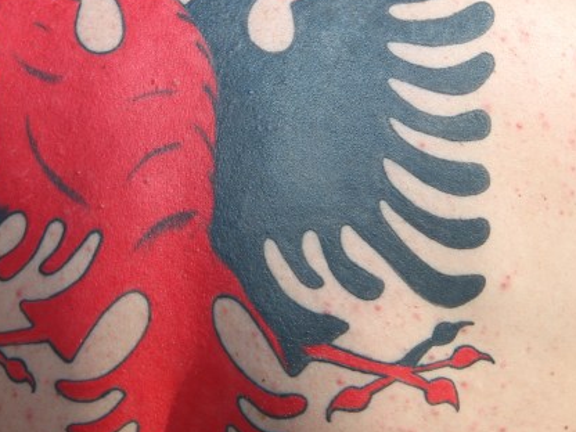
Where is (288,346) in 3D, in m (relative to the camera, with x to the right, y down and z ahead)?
(0.00, 0.12, 0.98)

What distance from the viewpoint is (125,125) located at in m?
0.98

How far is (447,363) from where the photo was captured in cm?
99

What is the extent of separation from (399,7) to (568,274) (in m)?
0.28

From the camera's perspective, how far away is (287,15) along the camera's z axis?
994mm

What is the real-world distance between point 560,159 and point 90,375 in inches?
18.4

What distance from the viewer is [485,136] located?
97 cm

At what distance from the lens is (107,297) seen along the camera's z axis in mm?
995

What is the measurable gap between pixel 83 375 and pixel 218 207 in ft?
0.66

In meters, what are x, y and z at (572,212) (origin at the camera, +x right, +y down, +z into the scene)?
(0.25, 0.00, 0.98)

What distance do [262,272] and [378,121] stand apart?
0.56 feet

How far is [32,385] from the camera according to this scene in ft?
3.36

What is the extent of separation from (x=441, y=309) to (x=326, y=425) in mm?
146

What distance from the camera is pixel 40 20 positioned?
1.03 m

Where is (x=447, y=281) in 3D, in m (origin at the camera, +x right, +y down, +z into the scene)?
(0.14, 0.06, 0.98)

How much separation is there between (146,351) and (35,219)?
0.52ft

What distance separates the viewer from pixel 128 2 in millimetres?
1018

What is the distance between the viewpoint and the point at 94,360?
1.00m
